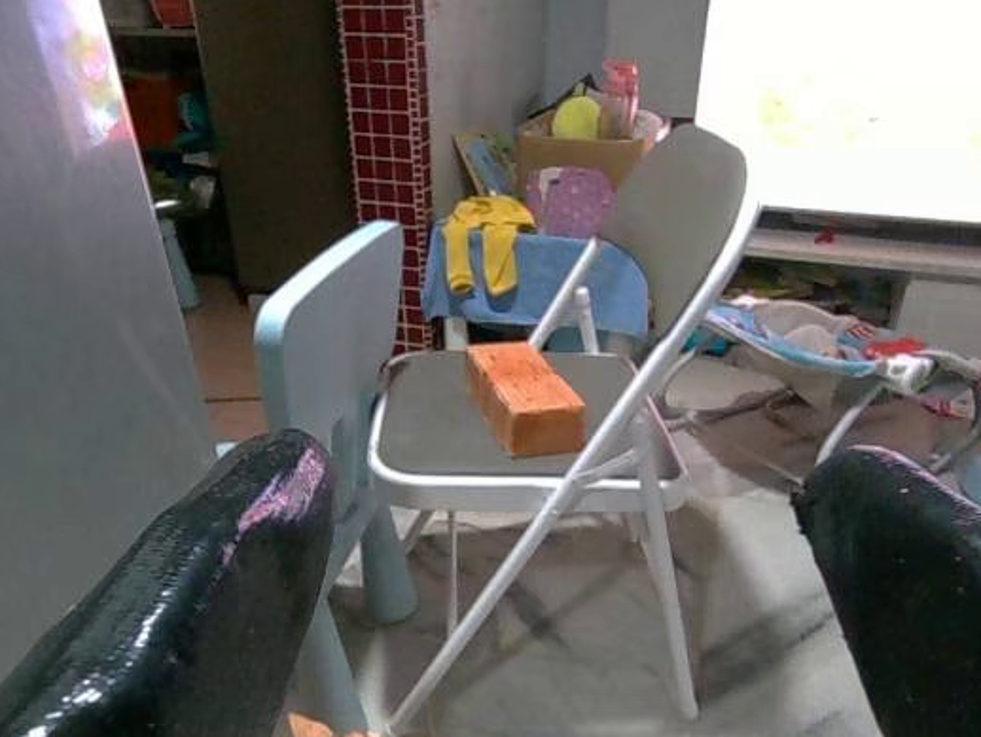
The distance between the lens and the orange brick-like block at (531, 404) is 867 millimeters.
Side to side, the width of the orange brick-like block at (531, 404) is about 125 millimeters.
